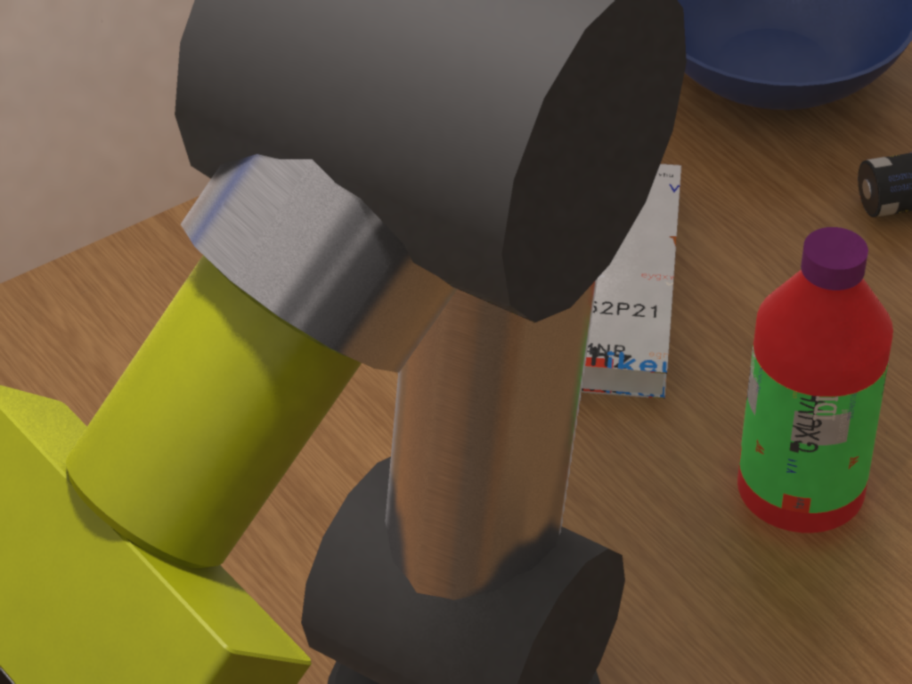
Quick one: the surface at column 631, row 179 nearer the lens than the bottle at column 815, row 389? Answer in JSON.
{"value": true}

How far off is the bowl at column 793, row 47 from whoever took this picture, in millimetres? Answer in JSON.
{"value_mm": 1506}

The surface at column 343, row 493 — depth, in millimetres? Answer in JSON.
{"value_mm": 1240}

Find the distance between the surface at column 358, row 441 and the camera. Use millimetres. Answer in JSON.
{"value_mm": 1266}

